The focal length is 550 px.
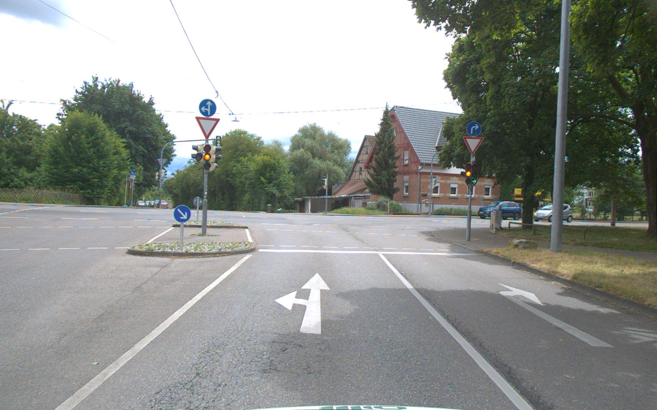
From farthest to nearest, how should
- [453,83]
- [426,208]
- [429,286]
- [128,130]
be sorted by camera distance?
[128,130] > [426,208] > [453,83] > [429,286]

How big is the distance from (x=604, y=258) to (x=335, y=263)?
282 inches

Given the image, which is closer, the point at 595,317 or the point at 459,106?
the point at 595,317

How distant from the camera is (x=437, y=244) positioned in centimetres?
2022

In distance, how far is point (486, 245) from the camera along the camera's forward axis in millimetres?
19921

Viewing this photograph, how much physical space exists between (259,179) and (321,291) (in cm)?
6004

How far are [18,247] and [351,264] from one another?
891 cm

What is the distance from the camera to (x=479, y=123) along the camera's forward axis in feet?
88.6

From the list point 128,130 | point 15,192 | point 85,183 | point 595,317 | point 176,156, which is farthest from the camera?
point 176,156

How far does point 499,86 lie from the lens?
22.0 metres

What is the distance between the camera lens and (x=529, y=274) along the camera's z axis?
12.6 meters

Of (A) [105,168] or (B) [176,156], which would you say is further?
(B) [176,156]

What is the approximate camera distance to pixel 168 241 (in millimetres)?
16753

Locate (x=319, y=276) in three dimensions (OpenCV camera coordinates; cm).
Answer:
(-29, 137, 1059)

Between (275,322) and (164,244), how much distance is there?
9.10 meters

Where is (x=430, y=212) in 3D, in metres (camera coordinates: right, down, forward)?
(8.59, 0.89, 49.16)

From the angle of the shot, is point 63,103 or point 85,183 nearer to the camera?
point 85,183

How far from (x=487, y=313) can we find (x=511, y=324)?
30.9 inches

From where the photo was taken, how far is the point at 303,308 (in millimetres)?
7611

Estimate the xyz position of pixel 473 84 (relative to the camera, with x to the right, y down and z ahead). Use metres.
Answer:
(6.39, -5.11, 25.33)

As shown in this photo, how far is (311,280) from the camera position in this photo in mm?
10049

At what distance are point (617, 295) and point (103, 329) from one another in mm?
8044

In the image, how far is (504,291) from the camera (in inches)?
386
